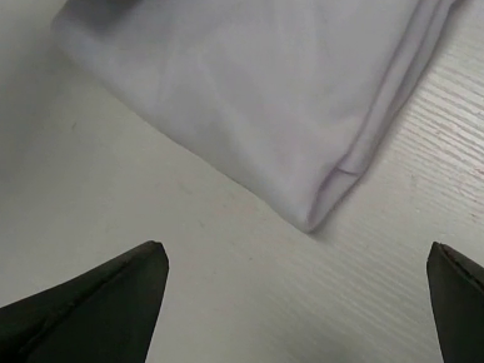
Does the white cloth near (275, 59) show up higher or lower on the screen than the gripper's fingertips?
higher

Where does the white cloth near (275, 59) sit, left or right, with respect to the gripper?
left

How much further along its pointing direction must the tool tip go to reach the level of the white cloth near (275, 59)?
16.0cm

